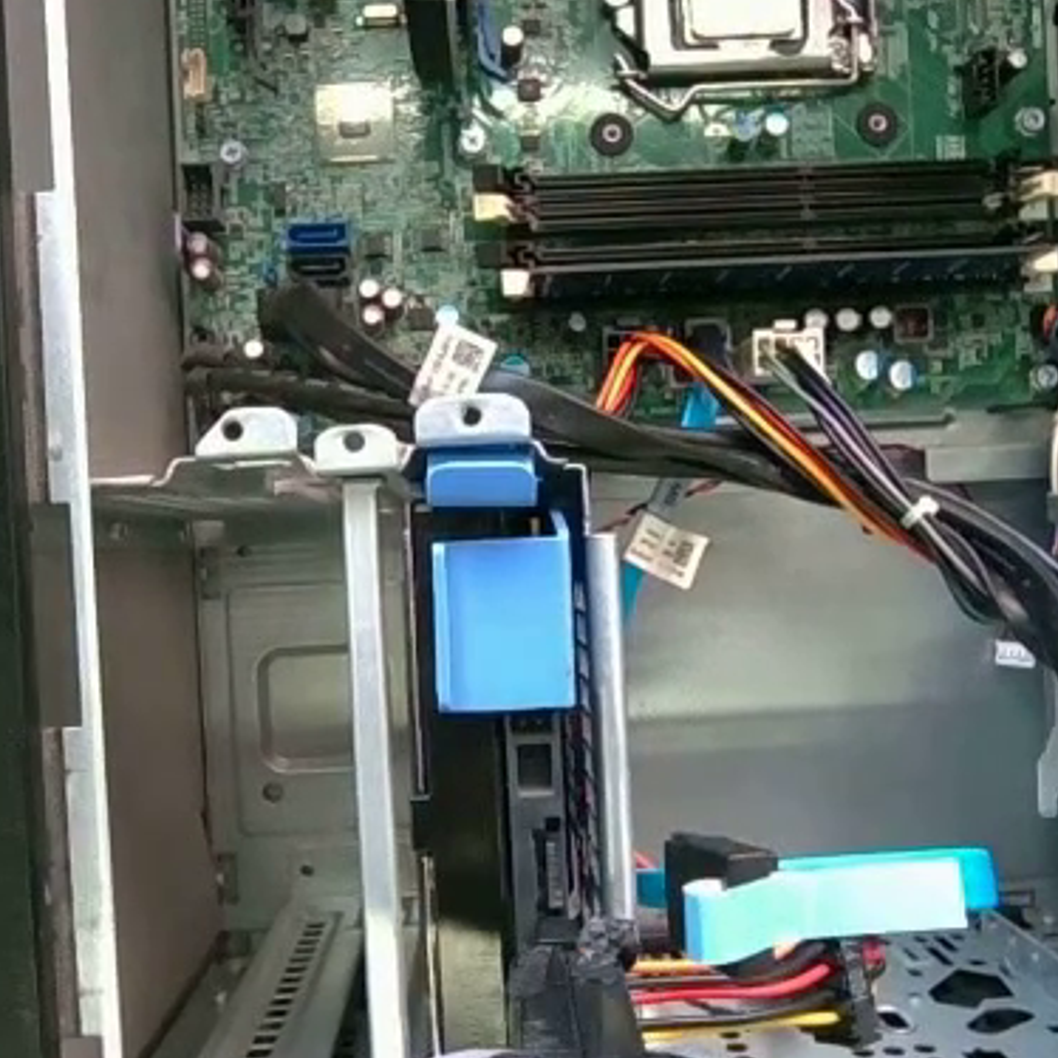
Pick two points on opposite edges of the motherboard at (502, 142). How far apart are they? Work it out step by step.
True span ≈ 24.4 cm
Edge pixels: (179, 142), (1048, 142)
Span in the image = 1048 − 179 = 869 px
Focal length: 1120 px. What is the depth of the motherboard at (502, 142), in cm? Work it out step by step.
Depth = focal length × true span ÷ span in the image = 1120 × 24.4 ÷ 869 = 31.4 cm
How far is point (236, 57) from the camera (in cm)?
30.9
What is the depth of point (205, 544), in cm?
32.2
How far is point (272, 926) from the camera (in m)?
0.305
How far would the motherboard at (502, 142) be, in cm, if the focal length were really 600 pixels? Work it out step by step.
Depth = focal length × true span ÷ span in the image = 600 × 24.4 ÷ 869 = 16.8 cm
